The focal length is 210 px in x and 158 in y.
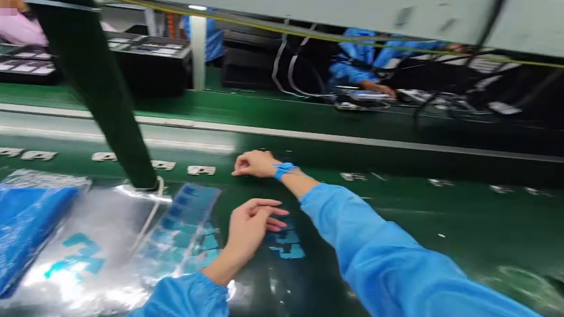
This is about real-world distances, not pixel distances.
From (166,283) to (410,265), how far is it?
12.45 inches

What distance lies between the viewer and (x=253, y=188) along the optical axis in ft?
1.777

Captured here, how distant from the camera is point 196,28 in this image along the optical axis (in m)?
0.722

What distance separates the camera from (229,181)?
537mm

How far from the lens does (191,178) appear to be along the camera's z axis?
0.509 meters

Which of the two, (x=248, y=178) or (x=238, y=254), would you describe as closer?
(x=238, y=254)

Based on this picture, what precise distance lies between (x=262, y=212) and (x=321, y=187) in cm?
12.4

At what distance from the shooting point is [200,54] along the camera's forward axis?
795mm

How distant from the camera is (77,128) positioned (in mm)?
513

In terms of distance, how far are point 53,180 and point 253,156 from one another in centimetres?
44.8

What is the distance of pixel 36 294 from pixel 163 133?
1.038m

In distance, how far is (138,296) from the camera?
10.60 inches

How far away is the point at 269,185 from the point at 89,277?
435 mm

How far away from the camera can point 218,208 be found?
0.450 m

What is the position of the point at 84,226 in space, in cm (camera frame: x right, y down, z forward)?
(-37.5, 17.2, 33.3)

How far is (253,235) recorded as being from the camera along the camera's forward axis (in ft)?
1.070

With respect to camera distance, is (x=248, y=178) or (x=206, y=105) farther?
(x=206, y=105)

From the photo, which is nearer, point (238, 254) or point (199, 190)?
point (238, 254)

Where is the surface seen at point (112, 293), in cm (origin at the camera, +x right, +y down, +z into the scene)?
(-25.5, 27.4, 26.2)

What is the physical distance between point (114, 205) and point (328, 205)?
0.423 meters

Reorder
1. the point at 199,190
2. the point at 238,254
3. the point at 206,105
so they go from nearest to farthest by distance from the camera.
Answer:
the point at 238,254 < the point at 199,190 < the point at 206,105

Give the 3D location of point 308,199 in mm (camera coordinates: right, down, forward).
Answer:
(46, 99, 394)

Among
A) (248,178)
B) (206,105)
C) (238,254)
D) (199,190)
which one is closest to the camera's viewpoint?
(238,254)
